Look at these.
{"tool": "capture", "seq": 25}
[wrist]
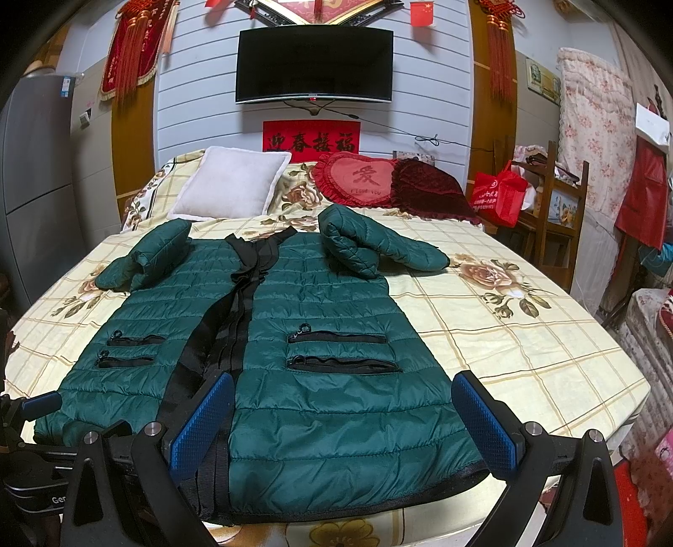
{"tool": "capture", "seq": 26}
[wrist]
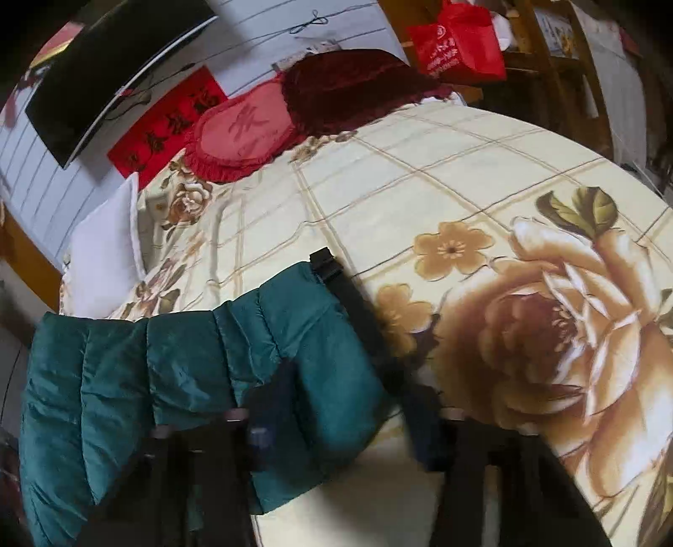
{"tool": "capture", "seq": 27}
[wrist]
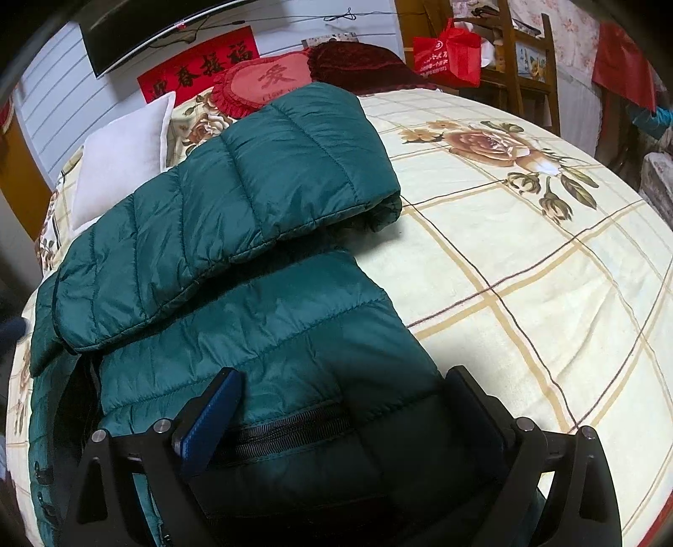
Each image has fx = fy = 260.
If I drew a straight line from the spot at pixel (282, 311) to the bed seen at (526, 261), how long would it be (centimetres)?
15.7 cm.
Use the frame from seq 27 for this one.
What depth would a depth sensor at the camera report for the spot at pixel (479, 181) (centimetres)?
20.2 cm.
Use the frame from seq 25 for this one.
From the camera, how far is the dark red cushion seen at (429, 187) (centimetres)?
117.3 cm.
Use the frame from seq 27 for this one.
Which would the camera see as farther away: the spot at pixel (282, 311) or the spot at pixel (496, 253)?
The spot at pixel (496, 253).
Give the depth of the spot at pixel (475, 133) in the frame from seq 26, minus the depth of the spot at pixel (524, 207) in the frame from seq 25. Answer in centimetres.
-76.5 cm.
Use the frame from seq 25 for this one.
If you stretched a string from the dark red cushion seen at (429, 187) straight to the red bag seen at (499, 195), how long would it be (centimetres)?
36.4 cm.
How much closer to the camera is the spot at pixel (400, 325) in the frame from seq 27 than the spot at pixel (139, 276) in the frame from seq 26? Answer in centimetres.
42.7 cm.
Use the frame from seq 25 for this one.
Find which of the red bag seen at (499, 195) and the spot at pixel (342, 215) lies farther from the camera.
The red bag seen at (499, 195).
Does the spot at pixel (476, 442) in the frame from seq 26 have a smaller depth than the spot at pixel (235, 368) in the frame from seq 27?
Yes.
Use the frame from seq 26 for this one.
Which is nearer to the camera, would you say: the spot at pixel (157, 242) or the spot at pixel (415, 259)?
The spot at pixel (415, 259).
